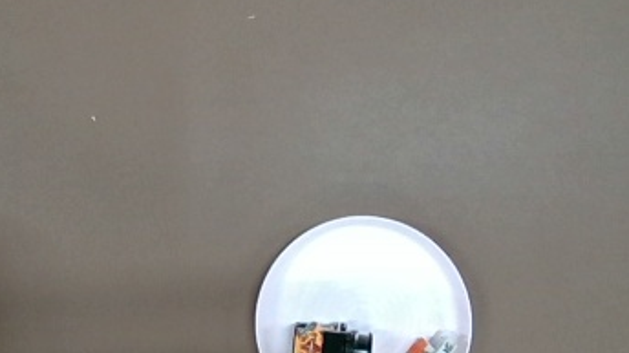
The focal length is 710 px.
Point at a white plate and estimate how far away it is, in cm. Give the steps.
Position in the image: (366, 271)
Edges: (256, 323), (470, 323)
Apparent span = 470 - 256 = 214 px
Real span ≈ 18.5 cm
Depth = focal length · real span / apparent span = 710 · 18.5 / 214 = 61.4 cm
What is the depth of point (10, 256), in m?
0.639
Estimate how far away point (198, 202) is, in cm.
63.3
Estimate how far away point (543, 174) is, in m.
0.619
